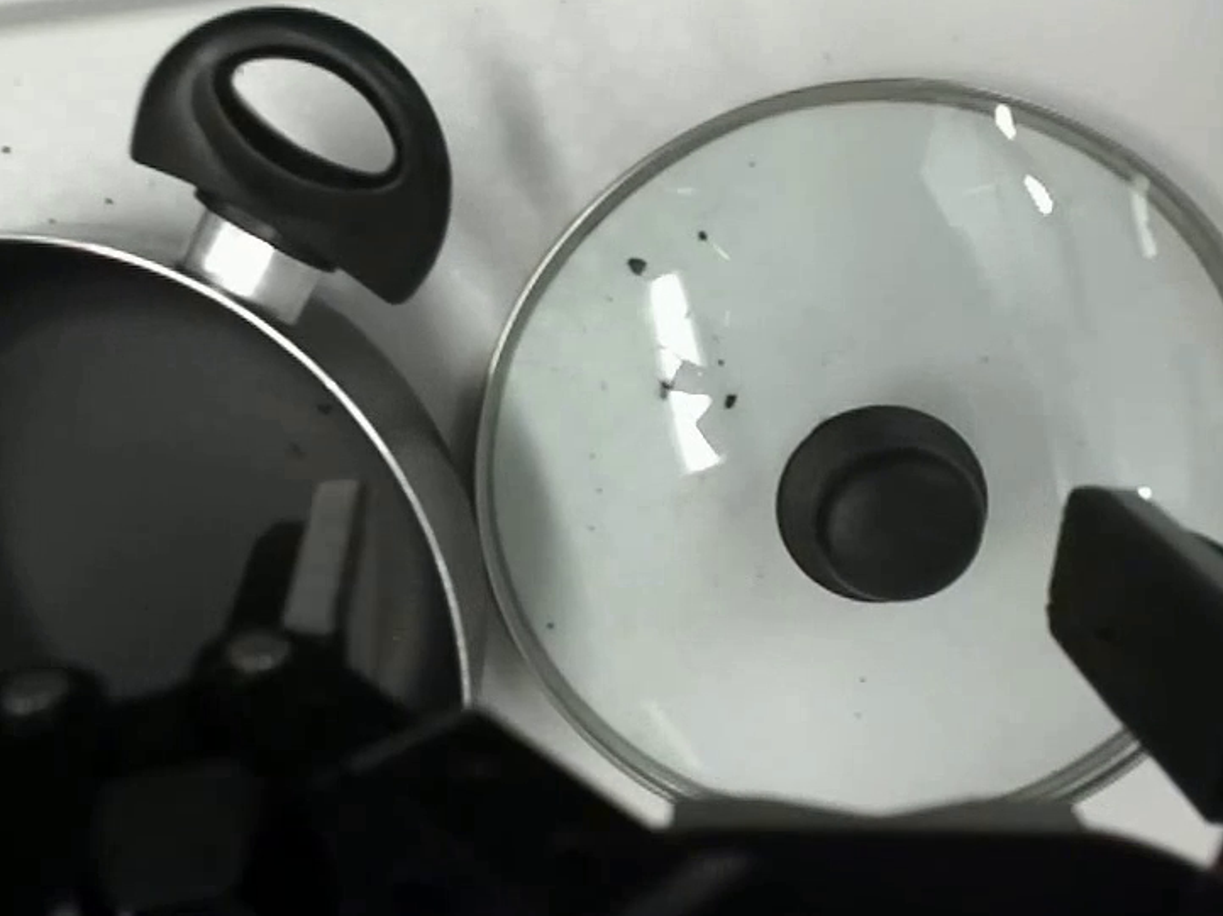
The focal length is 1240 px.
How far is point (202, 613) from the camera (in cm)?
43.8
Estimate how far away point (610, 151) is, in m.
0.396
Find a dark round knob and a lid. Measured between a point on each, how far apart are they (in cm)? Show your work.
Dark round knob: pixel (885, 480), depth ≈ 35.3 cm
Lid: pixel (891, 319), depth ≈ 39.5 cm
Difference in the image plane ≈ 5.1 cm
Depth difference = 39.5 - 35.3 = 4.2 cm
Straight-line distance = √(difference in the image plane² + depth difference²) = √(5.1² + 4.2²) = 6.6 cm
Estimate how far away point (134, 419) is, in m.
0.427
